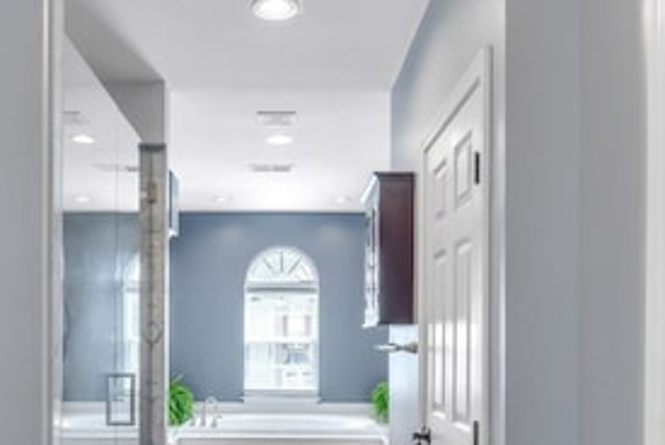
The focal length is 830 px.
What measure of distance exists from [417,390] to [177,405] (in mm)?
3837

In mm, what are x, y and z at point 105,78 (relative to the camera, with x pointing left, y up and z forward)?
(1164, 719, 4322)

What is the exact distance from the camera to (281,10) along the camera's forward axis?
3.44 meters

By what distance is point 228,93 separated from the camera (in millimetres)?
4670

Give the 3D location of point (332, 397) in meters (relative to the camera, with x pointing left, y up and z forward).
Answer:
(0.00, -1.81, 8.43)

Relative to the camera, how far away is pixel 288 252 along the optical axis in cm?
862

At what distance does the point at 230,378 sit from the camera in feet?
27.5

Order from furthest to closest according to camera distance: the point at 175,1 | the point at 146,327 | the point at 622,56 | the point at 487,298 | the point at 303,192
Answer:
the point at 303,192
the point at 146,327
the point at 175,1
the point at 487,298
the point at 622,56

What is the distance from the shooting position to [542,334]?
6.82 feet

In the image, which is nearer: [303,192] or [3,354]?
[3,354]

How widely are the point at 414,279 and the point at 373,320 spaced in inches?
15.7

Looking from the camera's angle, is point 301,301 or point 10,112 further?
point 301,301

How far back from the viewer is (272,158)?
6.28 metres

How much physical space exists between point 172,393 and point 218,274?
183 centimetres

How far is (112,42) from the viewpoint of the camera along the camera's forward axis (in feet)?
12.4

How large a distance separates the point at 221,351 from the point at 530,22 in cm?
670

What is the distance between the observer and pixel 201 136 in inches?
223

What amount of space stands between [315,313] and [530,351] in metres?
6.51

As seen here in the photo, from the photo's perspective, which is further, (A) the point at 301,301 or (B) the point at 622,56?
(A) the point at 301,301

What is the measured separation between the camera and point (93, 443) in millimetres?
2907

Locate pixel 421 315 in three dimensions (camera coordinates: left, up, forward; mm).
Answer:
(-353, -377, 3327)

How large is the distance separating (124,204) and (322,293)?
4.89 metres

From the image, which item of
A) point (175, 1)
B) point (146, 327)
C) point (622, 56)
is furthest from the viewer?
point (146, 327)
